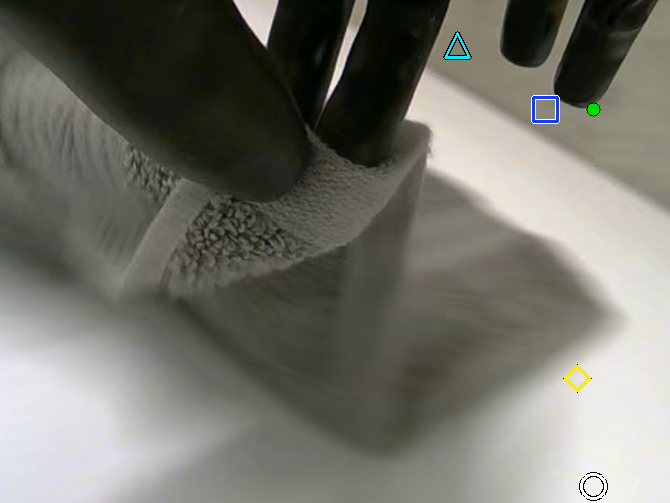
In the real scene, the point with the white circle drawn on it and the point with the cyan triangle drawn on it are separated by 55 centimetres, point to point.
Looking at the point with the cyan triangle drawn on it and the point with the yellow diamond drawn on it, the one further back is the point with the cyan triangle drawn on it.
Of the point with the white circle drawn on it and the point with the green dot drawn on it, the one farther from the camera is the point with the green dot drawn on it.
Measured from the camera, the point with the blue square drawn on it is 67 centimetres away.
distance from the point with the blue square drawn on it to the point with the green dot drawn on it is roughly 5 centimetres
